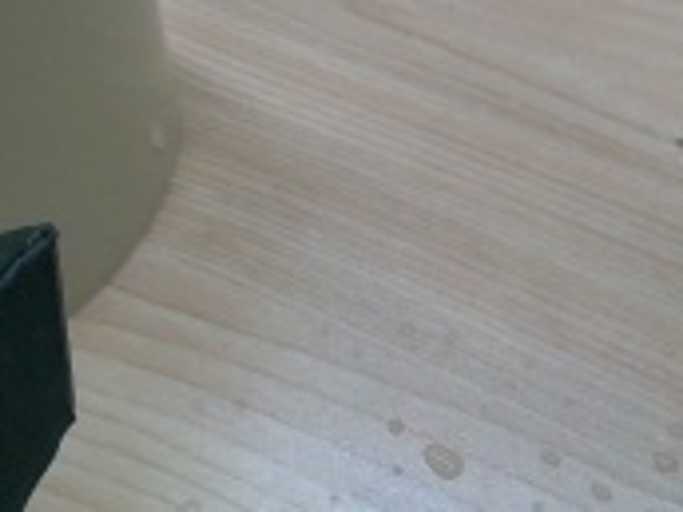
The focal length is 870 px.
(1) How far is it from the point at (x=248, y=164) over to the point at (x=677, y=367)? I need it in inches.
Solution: approximately 4.4 inches
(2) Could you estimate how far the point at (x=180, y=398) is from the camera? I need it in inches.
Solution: approximately 7.4 inches
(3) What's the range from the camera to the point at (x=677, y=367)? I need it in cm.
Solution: approximately 18.3 centimeters
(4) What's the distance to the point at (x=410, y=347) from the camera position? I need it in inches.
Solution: approximately 7.5 inches
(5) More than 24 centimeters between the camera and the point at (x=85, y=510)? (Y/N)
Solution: N
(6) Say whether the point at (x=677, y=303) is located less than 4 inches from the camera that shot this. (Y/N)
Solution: N
